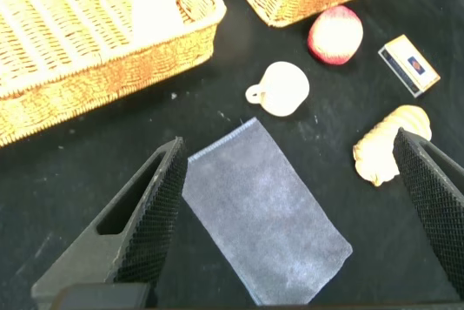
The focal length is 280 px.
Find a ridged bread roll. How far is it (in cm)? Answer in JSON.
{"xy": [375, 163], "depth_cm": 33.8}
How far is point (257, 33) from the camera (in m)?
0.382
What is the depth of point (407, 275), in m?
0.320
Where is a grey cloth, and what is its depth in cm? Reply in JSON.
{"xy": [283, 245], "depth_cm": 27.4}
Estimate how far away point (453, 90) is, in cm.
49.0
